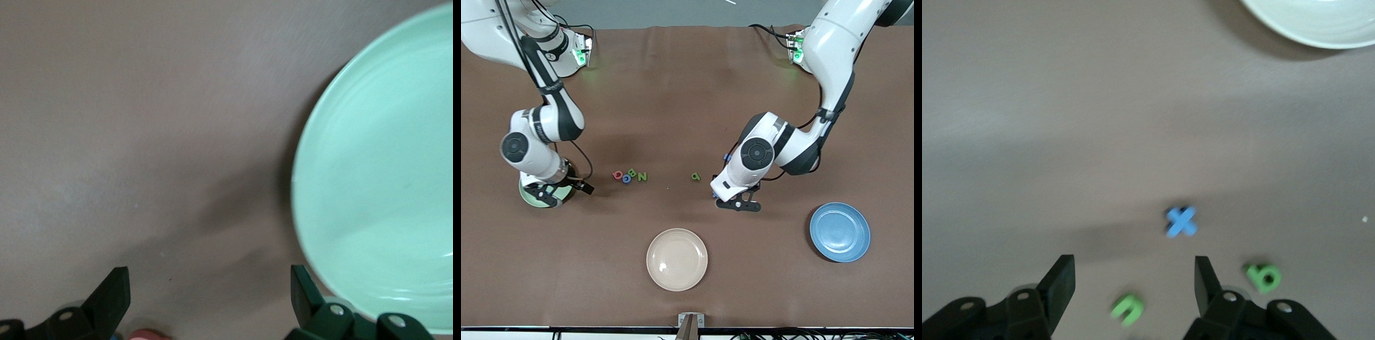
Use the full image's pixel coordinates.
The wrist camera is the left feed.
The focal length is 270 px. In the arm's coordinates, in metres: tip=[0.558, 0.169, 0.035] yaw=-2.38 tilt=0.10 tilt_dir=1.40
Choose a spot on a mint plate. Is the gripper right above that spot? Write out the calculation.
Mint plate: at (375, 177)
Going straight down, the gripper lands at: (217, 243)
Error right in the image ≈ 0.108 m
Error up in the image ≈ 0.050 m
Image right, in the arm's axes = (cos(yaw), sin(yaw)) = (cos(-2.38), sin(-2.38)) = (-0.724, -0.690)
Image up, in the arm's axes = (-sin(yaw), cos(yaw)) = (0.690, -0.724)
Move = error right * image right + error up * image up = 0.108 * (-0.724, -0.690) + 0.050 * (0.690, -0.724) = (-0.044, -0.111) m
Target = tip + move = (0.558, 0.169) + (-0.044, -0.111) = (0.514, 0.058) m
Length of the move = sqrt((-0.044)^2 + (-0.111)^2) = 0.119 m
Lined up (within 0.02 m)? 0.119 >= 0.02, so no
